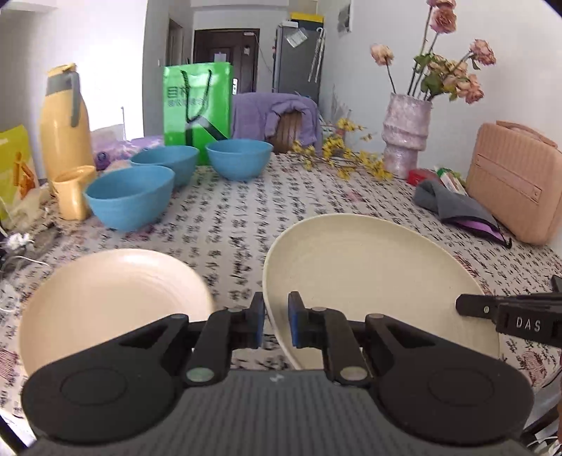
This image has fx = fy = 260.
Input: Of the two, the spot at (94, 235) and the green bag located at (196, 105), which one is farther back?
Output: The green bag located at (196, 105) is the more distant one.
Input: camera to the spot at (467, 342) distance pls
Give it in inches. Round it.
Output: Roughly 6 inches.
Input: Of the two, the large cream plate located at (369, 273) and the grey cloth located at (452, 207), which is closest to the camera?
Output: The large cream plate sits closer.
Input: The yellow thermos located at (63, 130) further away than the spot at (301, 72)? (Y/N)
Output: N
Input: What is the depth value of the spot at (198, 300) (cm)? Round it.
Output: 22 centimeters or so.
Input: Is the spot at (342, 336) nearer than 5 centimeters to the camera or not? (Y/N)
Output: N
